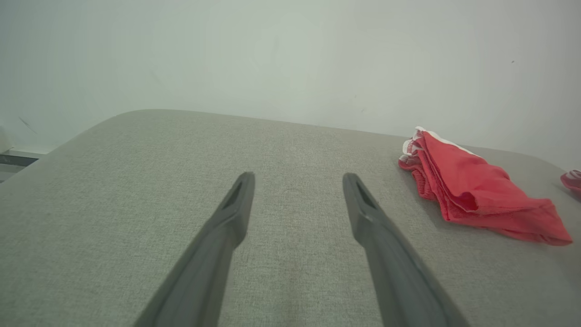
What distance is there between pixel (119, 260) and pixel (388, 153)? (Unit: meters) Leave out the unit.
0.378
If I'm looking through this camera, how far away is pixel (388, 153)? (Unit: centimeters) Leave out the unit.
37.7
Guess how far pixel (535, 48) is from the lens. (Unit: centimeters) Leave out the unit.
57.0
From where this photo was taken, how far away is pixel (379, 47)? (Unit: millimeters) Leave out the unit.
565
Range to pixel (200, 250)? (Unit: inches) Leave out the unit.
2.6
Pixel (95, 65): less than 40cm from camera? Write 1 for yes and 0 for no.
0
